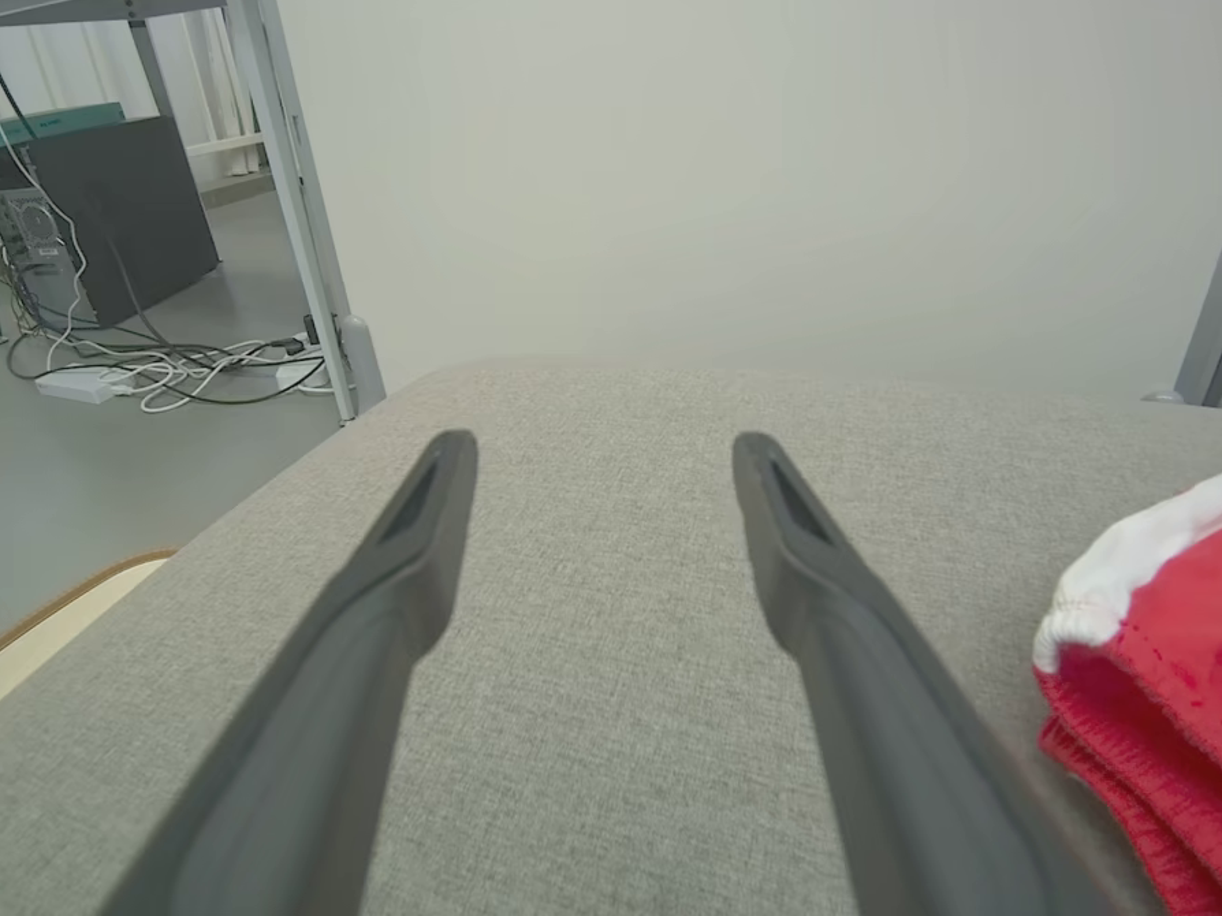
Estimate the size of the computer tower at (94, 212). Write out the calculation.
Physical size ~ 45.7 cm
Edges: (69, 133), (128, 315)
Apparent size = sqrt((128 - 69)**2 + (315 - 133)**2) = 191 px
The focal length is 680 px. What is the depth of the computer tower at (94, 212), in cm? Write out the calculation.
Depth = focal length * physical size / apparent size = 680 * 45.7 / 191 = 162.7 cm
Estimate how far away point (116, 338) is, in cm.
167.8
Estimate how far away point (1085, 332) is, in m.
0.651
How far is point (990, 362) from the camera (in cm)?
69.5
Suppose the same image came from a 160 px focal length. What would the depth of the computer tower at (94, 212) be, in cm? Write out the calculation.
Depth = focal length * physical size / apparent size = 160 * 45.7 / 191 = 38.3 cm
